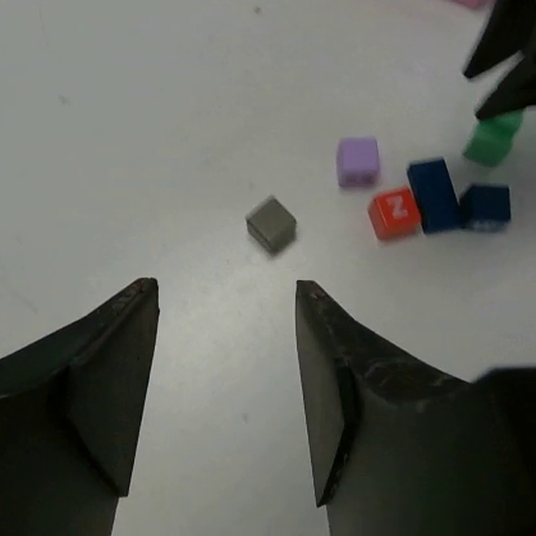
Teleop here, how wide is the blue block @ (429, 178) so I can set the jaws? Tell me briefly. Answer: The estimated width of the blue block @ (429, 178) is 3.1 centimeters.
Give the true size of the blue block @ (429, 178) along its longest axis. Tell me briefly. Answer: Physically, the blue block @ (429, 178) is about 6.1 centimeters in length.
What width must the gripper clear to close on the lilac block @ (358, 157)? Tell me briefly. Answer: The true width of the lilac block @ (358, 157) is 3.3 centimeters.
How far does the camera sit from the lilac block @ (358, 157)? Tell me briefly. Answer: Measured from the camera, the lilac block @ (358, 157) is 40.3 centimeters away.
Along the viewing direction, how far away is the blue block @ (429, 178)? Tell me briefly. Answer: The camera sees the blue block @ (429, 178) at a depth of 41.0 centimeters.
